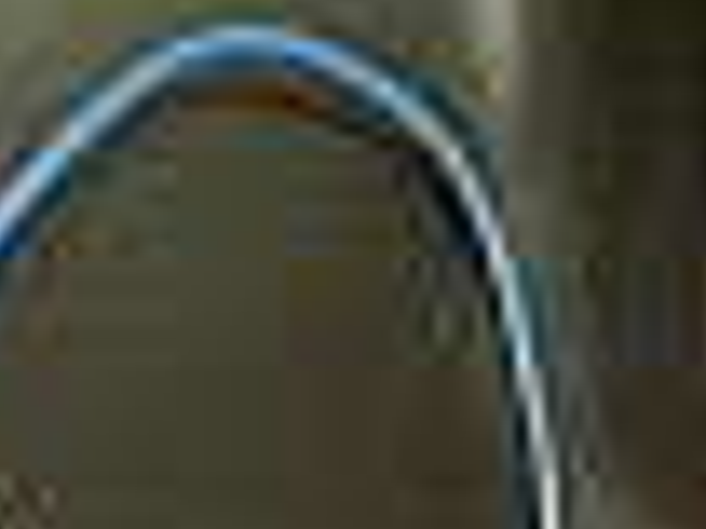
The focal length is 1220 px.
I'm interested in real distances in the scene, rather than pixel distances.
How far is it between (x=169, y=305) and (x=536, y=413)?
0.070 metres

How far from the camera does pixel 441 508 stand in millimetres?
226

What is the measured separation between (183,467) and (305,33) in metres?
0.075

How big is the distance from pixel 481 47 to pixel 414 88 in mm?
15

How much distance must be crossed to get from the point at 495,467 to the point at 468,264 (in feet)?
0.128

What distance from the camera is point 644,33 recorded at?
20.8 cm

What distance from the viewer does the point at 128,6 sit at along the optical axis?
200 millimetres

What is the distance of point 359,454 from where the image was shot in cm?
21.9

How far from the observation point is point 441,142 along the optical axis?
0.683 ft

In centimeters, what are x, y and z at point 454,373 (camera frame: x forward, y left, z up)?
(22.2, -1.9, -1.9)

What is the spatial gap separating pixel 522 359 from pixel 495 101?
4.7 centimetres

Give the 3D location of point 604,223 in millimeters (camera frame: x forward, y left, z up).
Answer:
(220, -46, 7)

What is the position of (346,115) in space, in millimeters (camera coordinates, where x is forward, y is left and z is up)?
(208, 1, 25)

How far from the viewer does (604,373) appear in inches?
9.01

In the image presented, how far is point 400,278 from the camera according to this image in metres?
0.216

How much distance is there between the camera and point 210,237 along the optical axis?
0.204m

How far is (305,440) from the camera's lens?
0.705 feet

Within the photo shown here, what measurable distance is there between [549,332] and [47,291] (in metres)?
0.089
